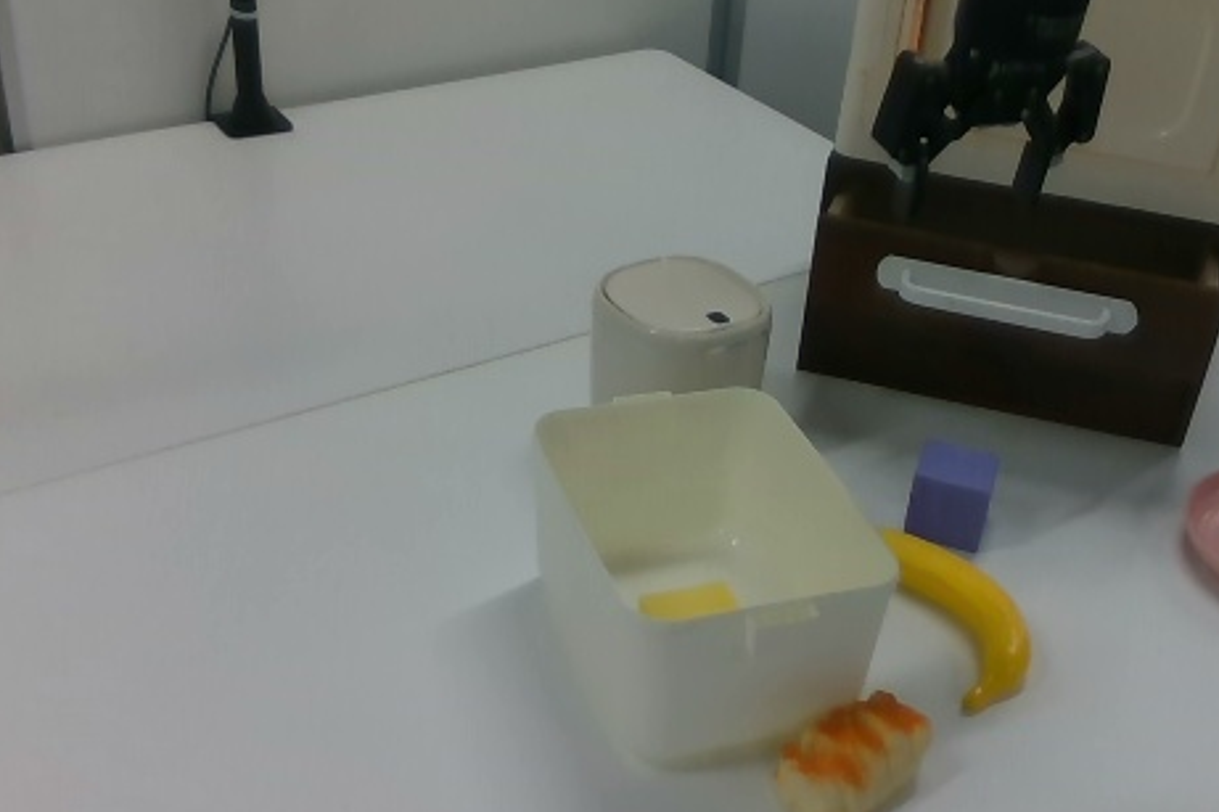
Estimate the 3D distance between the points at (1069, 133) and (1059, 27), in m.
0.111
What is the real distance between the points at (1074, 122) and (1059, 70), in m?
0.054
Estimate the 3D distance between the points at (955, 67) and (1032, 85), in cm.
5.1
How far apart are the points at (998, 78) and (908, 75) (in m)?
0.058
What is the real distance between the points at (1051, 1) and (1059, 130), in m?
0.116
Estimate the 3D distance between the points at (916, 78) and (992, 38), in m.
0.049
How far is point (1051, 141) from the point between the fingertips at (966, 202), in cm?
6.5
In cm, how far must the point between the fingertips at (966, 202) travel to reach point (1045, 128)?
7.0
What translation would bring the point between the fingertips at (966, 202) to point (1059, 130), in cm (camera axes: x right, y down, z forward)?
5.5, -4.2, -2.4
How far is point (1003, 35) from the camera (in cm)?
93.7
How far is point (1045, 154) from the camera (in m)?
1.034
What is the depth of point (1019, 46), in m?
0.939
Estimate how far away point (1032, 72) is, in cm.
98.3
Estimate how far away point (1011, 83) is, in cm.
98.2
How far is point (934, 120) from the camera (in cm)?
98.9
